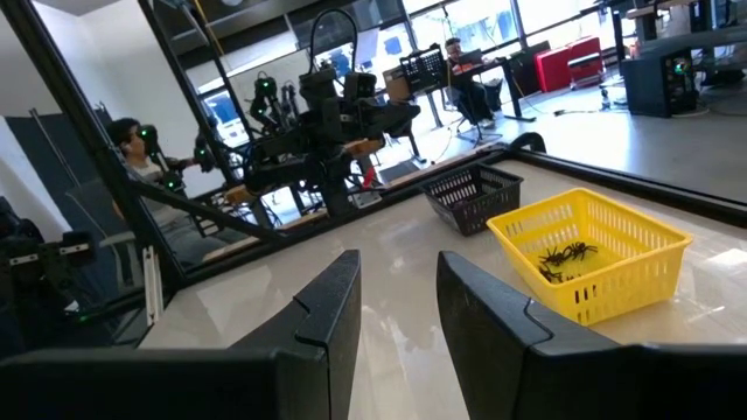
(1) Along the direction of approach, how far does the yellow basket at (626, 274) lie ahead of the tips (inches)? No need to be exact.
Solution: 6 in.
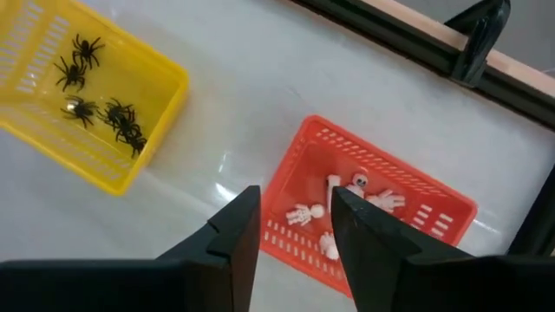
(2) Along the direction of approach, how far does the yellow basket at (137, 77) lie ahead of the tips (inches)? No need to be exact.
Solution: 7 in.
